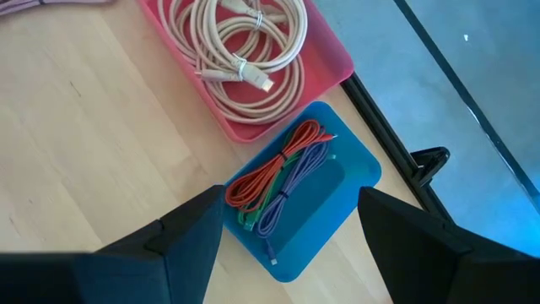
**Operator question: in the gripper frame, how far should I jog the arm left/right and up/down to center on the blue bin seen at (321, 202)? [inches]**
right by 2.5 / down by 5.7

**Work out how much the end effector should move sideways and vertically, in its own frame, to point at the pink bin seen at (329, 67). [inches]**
right by 3.0 / up by 1.2

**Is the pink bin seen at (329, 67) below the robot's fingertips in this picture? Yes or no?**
No.

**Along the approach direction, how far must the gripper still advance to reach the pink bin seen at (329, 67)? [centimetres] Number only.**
32.0

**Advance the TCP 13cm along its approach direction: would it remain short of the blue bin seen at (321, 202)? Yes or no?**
Yes.

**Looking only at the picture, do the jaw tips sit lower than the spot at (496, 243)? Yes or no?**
No.

